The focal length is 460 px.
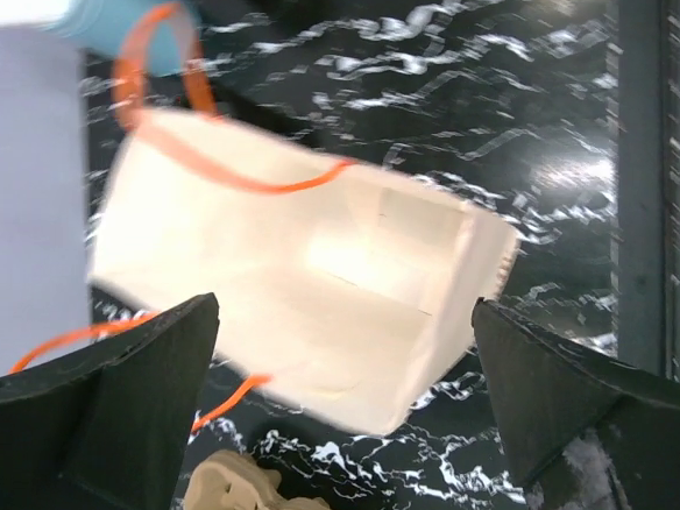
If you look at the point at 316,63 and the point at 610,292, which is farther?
the point at 316,63

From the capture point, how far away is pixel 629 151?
0.384 m

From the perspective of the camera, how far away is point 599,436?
0.076m

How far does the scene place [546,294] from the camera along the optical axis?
41.8 cm

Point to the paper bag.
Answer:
(303,282)

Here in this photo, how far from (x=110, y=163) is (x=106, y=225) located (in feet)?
1.461

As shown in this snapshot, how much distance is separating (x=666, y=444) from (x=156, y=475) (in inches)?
3.99

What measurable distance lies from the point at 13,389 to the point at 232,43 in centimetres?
57.5

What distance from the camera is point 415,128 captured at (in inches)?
18.34

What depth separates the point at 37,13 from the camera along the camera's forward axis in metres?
0.467

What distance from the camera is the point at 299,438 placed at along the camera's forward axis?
54.5cm

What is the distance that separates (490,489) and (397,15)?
0.493 m

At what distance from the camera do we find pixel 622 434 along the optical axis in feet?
0.229

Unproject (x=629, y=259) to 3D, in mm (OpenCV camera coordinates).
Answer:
(253, 4, 388)

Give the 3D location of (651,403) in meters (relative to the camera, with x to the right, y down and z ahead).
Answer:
(0.046, 0.022, 0.065)

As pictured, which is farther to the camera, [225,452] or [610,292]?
[225,452]

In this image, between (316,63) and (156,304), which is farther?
(316,63)

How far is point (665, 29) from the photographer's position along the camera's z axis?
367mm
